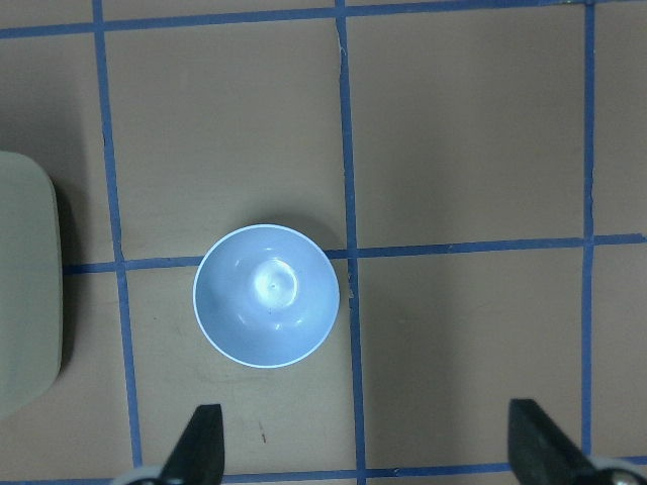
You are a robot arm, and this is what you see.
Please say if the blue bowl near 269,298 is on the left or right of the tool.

The answer is left.

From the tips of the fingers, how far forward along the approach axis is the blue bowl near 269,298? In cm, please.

About 32.4 cm.

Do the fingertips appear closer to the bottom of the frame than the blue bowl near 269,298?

Yes.

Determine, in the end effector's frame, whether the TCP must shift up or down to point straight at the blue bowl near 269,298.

Shift down.

